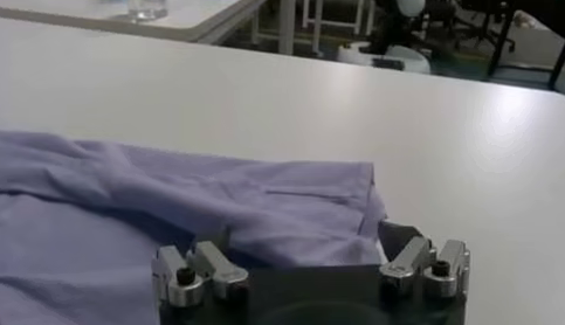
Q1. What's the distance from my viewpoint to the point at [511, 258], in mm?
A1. About 270 mm from the camera.

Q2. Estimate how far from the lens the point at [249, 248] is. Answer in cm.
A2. It's 26.1 cm away.

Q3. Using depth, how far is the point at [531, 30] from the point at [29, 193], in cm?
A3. It's about 457.6 cm.

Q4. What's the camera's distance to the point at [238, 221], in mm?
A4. Somewhere near 274 mm.

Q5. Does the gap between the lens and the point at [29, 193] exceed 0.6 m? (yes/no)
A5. no

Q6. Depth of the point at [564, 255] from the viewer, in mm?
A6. Maybe 274 mm.

